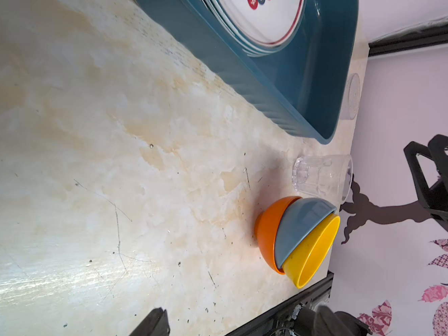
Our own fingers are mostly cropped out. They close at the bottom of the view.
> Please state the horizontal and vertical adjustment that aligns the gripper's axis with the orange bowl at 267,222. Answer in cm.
4.5 cm to the right, 9.3 cm down.
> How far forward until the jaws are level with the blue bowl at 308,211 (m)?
0.191 m.
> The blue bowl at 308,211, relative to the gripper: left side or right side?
Right.
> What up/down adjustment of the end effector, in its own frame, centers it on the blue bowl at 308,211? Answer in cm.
6.5 cm down.
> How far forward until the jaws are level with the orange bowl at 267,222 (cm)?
20.9 cm.
